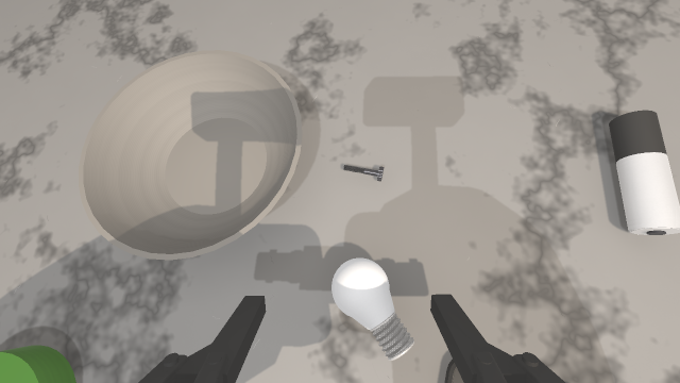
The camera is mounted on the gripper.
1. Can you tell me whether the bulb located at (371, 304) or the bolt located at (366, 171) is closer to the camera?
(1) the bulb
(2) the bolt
1
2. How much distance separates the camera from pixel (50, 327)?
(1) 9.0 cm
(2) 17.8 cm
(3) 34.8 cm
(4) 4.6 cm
2
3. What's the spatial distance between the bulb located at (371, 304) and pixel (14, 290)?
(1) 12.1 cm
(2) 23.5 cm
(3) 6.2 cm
2
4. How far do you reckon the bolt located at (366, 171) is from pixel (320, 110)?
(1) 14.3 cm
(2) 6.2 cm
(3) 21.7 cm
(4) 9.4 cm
2
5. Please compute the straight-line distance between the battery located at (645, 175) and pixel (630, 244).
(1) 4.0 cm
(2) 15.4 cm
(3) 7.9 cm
1
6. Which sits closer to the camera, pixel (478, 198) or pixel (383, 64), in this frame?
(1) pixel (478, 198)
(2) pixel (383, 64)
1
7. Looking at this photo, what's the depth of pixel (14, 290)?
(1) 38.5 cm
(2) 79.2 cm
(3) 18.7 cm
3
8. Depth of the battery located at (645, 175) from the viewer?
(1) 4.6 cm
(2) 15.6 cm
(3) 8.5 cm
2
